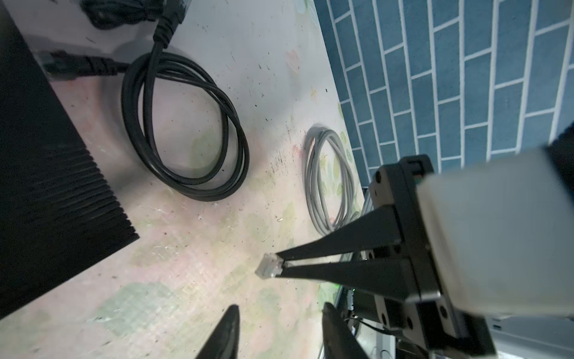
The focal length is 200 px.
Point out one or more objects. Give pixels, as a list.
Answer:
- gray cable coil (329, 183)

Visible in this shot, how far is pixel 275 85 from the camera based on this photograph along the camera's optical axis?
0.892 ft

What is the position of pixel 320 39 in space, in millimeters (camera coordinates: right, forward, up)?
(81, 393, 286)

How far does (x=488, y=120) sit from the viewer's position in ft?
1.32

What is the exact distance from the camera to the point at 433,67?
0.40 metres

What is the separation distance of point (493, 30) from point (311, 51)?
302 mm

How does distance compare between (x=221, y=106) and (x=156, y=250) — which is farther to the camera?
(x=221, y=106)

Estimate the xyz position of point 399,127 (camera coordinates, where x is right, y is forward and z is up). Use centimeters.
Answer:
(29.0, 48.3, 15.4)

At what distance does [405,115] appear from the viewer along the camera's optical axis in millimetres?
465

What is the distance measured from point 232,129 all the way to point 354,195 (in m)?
0.37

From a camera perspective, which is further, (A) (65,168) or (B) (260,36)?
(B) (260,36)

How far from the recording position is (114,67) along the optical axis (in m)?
0.13

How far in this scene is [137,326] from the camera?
5.38 inches

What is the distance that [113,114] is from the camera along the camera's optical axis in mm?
134

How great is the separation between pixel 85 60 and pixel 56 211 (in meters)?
0.08

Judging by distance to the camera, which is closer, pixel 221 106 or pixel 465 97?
pixel 221 106

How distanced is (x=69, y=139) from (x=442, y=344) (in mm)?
206

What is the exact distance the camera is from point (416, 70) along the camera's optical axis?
0.41 metres
